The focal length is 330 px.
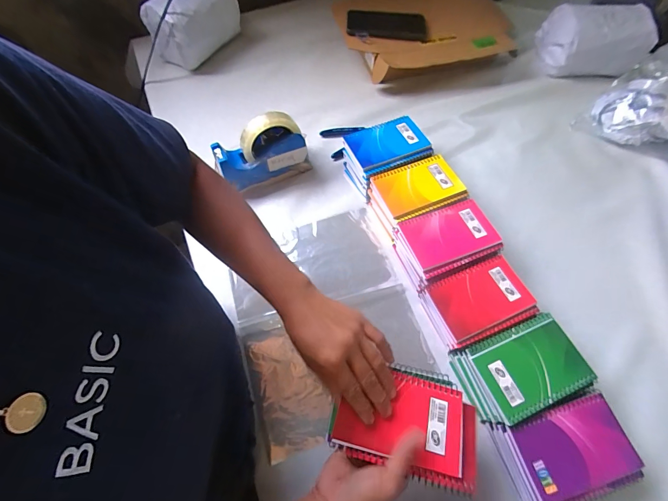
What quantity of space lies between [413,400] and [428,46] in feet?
2.27

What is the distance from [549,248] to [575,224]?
0.226ft

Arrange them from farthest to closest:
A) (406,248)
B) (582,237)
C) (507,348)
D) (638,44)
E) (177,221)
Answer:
(638,44) → (582,237) → (406,248) → (507,348) → (177,221)

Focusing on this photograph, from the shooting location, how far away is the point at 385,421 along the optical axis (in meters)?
0.34

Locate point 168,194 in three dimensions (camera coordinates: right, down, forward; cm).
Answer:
(-15.8, -5.3, 31.1)

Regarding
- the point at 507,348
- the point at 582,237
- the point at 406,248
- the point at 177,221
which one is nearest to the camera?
the point at 177,221

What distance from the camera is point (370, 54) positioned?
2.234 ft

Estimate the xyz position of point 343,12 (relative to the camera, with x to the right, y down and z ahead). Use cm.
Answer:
(2.2, -54.8, 75.0)

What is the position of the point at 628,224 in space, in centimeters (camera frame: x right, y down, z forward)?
(50.0, -4.5, 55.4)

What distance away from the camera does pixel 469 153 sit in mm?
626

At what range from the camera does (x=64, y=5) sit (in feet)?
2.48

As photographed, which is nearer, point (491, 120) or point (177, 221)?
point (177, 221)

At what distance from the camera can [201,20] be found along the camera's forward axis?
687 millimetres

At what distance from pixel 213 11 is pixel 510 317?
2.676 feet

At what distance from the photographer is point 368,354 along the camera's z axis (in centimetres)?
32.9

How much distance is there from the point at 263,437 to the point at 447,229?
381 millimetres

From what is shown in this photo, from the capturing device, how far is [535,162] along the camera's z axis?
2.034 ft

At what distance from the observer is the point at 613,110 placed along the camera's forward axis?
64.0cm

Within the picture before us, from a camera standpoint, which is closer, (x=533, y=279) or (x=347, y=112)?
(x=533, y=279)

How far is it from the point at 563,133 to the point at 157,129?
726 mm

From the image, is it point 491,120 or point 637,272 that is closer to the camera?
point 637,272

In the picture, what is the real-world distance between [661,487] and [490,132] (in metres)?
0.59

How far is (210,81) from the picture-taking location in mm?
753
